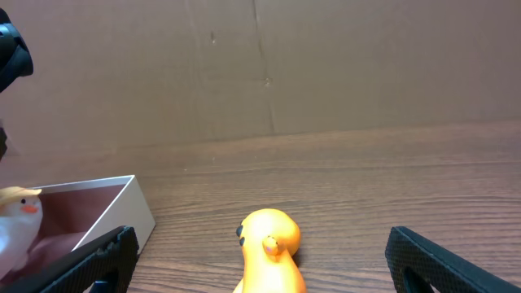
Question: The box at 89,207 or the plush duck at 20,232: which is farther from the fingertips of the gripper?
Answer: The box.

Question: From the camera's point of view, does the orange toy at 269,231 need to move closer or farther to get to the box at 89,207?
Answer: Farther.

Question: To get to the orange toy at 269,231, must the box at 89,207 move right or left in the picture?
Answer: Right.

